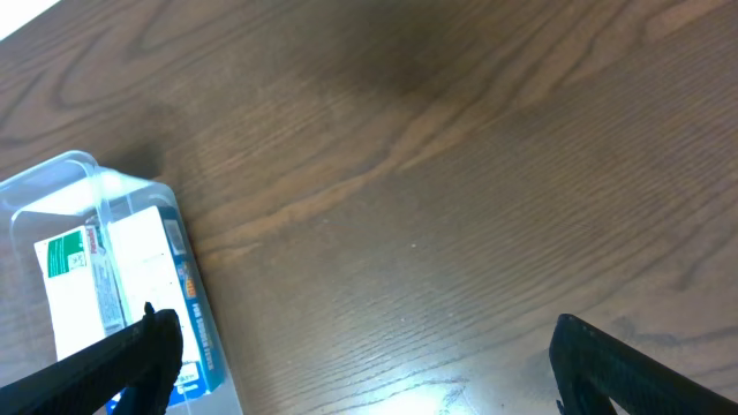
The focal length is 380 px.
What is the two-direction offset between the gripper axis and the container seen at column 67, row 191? 10.1 inches to the left / 2.0 inches down
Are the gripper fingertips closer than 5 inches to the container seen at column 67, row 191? no
